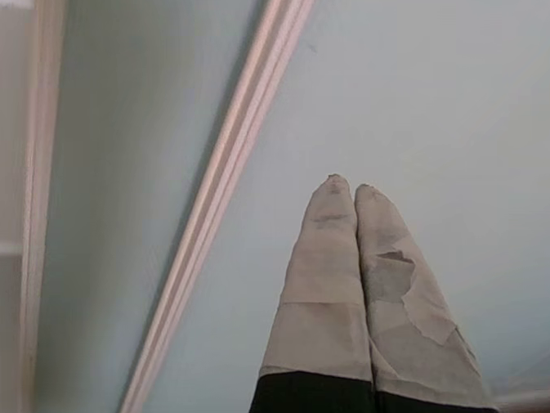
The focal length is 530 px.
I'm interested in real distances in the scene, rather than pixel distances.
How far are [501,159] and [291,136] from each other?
0.27 metres

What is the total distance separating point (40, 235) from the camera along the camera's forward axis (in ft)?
1.58

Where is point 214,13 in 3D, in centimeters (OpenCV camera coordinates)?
(-4.4, -14.0, 39.0)

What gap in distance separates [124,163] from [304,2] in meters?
0.20

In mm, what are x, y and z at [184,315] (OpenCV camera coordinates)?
(-105, 126, 608)

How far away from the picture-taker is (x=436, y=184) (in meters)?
0.58

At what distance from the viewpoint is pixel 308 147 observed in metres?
0.49

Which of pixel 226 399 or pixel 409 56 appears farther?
pixel 226 399

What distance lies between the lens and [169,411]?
0.76 m

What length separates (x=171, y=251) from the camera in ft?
1.79

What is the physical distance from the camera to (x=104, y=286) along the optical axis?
553 mm

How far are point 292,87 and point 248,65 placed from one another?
4.6cm

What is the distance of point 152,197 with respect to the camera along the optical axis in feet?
1.61

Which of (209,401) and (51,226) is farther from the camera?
(209,401)

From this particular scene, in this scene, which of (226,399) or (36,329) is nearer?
(36,329)

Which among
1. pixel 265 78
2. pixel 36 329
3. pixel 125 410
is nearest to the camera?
pixel 265 78

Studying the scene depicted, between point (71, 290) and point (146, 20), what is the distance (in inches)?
11.65

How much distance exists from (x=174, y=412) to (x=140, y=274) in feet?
1.00

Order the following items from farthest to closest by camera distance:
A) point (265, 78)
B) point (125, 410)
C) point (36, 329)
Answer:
point (125, 410) → point (36, 329) → point (265, 78)

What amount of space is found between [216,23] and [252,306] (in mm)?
354

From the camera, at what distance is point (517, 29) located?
47.7 cm

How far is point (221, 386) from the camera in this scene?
2.442 feet

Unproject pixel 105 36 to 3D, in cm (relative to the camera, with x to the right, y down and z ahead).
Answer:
(-11.9, -12.0, 38.1)
